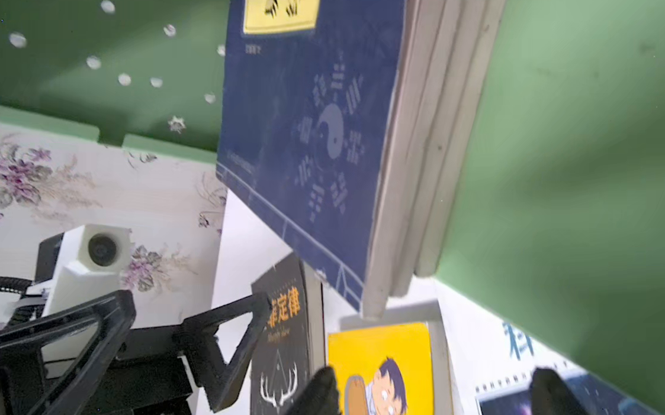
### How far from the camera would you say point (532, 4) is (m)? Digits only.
0.106

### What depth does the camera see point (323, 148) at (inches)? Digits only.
6.7

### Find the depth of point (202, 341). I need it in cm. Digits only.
33.1

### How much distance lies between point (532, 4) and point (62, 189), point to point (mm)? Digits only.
775

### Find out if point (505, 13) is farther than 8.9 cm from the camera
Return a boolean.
true

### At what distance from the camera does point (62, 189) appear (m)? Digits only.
0.729

